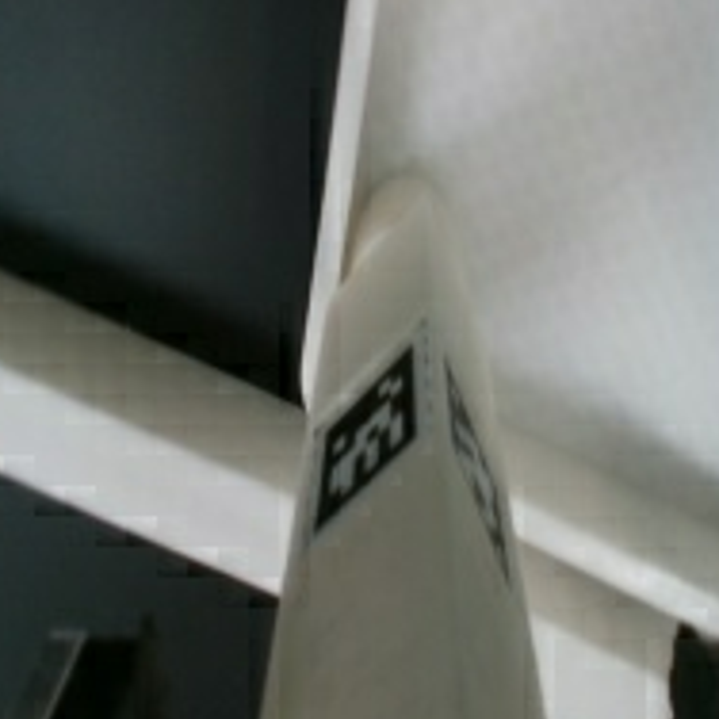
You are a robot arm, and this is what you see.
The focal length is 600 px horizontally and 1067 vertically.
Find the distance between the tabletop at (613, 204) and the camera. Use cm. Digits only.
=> 17.0
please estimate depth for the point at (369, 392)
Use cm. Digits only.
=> 11.6
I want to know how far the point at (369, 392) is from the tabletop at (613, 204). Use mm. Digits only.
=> 93
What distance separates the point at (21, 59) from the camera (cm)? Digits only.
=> 17.6
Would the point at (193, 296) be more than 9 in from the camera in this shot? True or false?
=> false
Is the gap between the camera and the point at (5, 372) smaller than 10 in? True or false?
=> true
